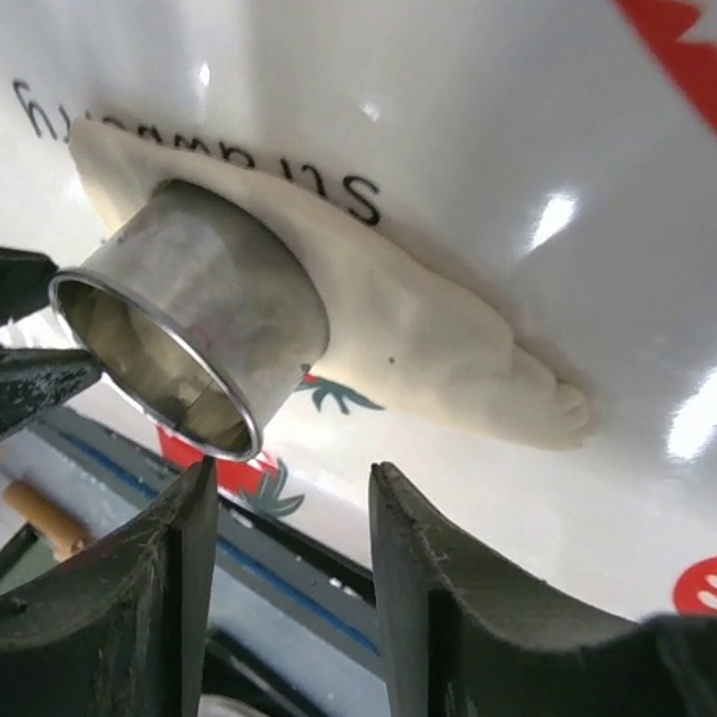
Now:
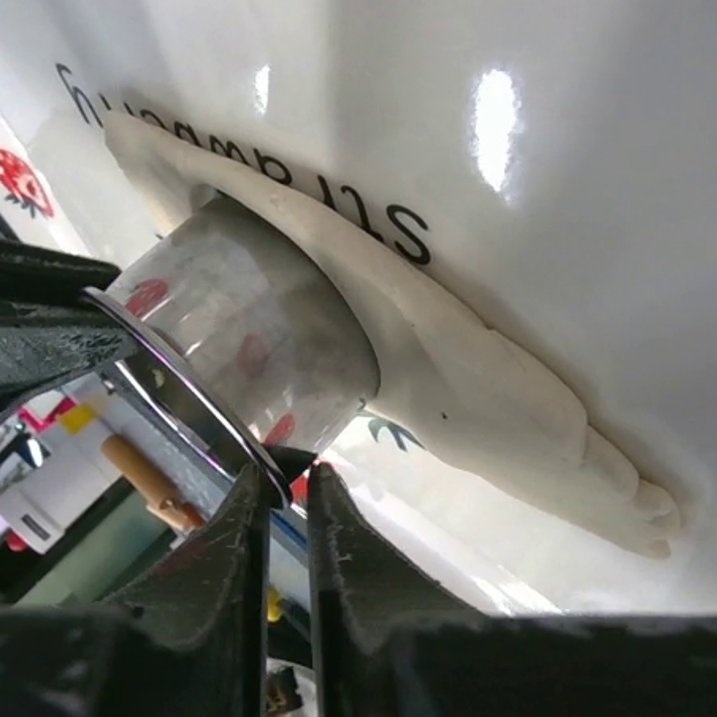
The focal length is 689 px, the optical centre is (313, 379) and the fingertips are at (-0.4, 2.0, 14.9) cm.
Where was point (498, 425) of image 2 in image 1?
[440, 355]
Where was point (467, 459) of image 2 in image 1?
[410, 399]
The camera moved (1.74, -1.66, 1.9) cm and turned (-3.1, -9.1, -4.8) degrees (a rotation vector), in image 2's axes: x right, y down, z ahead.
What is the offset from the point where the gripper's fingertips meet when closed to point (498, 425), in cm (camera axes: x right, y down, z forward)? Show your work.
Match in image 1: (440, 355)
Lens distortion: small
Without the rotation = (440, 355) rotated by (3.1, 9.1, 4.8) degrees = (561, 332)
Parallax in y = 332 - 425 = -93 px
Pixels from centre = 332 - 379 = -47 px
Depth = (focal length * move down - pixels from centre * move ahead) / parallax = (689 * (-1.66) - (-47) * 1.9) / (-93) = (-1143.74 - (-89.3)) / (-93) = -1054.44 / (-93) = 11.3 cm
Right of the camera = (x - centre x) * depth / focal length = (498 - 313) * 11.3 / 689 = 3.0 cm
Down from the camera = (y - centre y) * depth / focal length = (425 - 379) * 11.3 / 689 = 0.8 cm
From the fingertips = (right, down, depth) - fingertips = (3.0, 0.8, 11.3) - (-0.4, 2.0, 14.9) = (3.4, -1.2, -3.6) cm
Between the fingers? no
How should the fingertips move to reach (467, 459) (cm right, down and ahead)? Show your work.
Match in image 1: (410, 399)
Lens distortion: small
Without the rotation = (410, 399) rotated by (3.1, 9.1, 4.8) degrees = (524, 375)
Parallax in y = 375 - 459 = -84 px
Pixels from centre = 375 - 379 = -4 px
Depth = (focal length * move down - pixels from centre * move ahead) / parallax = (689 * (-1.66) - (-4) * 1.9) / (-84) = (-1143.74 - (-7.6)) / (-84) = -1136.14 / (-84) = 13.5 cm
Right of the camera = (x - centre x) * depth / focal length = (467 - 313) * 13.5 / 689 = 3.0 cm
Down from the camera = (y - centre y) * depth / focal length = (459 - 379) * 13.5 / 689 = 1.6 cm
From the fingertips = (right, down, depth) - fingertips = (3.0, 1.6, 13.5) - (-0.4, 2.0, 14.9) = (3.4, -0.4, -1.4) cm
Between the fingers? maybe
